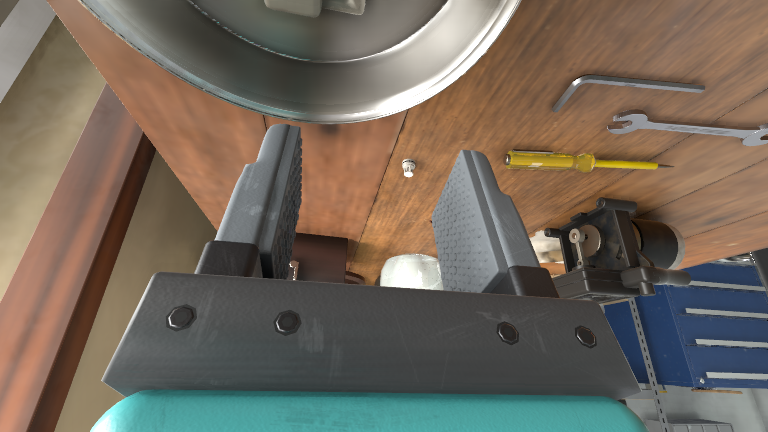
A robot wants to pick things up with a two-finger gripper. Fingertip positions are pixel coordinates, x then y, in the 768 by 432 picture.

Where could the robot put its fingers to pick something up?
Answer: [[548, 176], [585, 134]]

